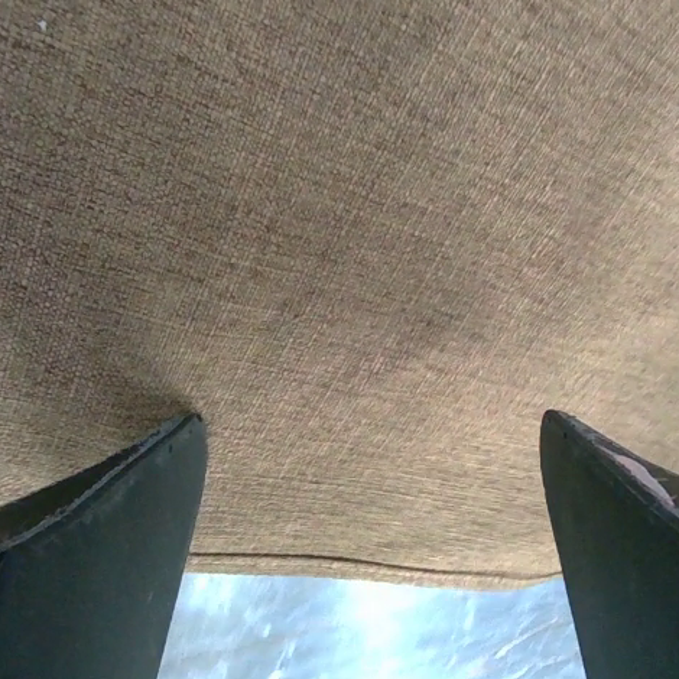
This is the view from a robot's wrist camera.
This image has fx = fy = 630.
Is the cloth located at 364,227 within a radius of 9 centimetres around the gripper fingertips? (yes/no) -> yes
